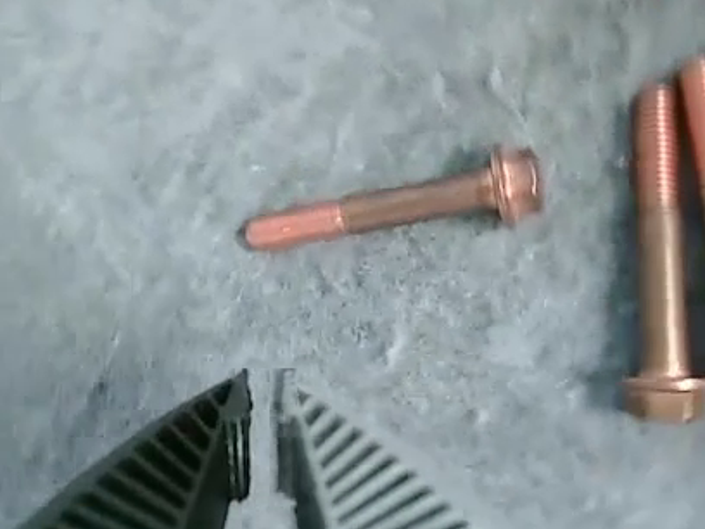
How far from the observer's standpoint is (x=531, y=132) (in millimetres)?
196

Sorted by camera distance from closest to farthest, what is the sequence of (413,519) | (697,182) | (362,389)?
(413,519), (697,182), (362,389)

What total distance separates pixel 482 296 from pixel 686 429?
54 millimetres

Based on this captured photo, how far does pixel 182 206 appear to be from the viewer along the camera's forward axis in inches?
8.83

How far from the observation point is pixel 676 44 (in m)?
0.188

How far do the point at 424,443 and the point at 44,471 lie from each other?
0.120 meters

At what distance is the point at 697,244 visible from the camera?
0.183 m

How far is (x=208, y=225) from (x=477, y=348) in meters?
0.083

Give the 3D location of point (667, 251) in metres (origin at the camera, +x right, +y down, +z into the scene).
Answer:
(0.069, -0.003, 0.178)

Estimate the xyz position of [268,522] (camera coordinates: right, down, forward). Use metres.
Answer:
(-0.023, 0.071, 0.211)

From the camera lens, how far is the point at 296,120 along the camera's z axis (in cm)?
21.5

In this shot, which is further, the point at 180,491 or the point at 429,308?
the point at 429,308

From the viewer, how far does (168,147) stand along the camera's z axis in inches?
8.93

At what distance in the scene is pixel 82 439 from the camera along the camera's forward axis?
0.757ft

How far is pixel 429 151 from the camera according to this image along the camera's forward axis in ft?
0.666

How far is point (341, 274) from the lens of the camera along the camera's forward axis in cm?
20.8

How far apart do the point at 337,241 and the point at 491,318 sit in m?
0.045

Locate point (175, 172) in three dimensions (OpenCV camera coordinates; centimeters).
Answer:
(-5.2, -2.7, 22.5)

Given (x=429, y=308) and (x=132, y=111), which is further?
(x=132, y=111)

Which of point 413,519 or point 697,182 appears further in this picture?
point 697,182

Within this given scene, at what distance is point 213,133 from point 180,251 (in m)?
0.035

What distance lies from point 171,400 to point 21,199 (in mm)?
82

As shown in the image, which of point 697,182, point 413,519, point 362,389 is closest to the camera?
point 413,519
